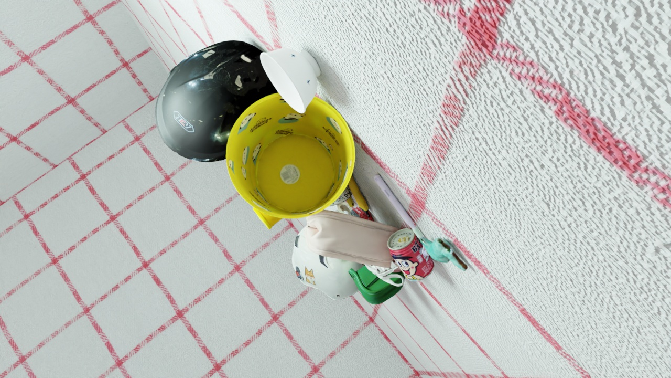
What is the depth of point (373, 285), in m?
1.252
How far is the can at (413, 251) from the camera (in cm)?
97.7
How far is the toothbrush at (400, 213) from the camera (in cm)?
92.3
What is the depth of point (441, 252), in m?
0.844
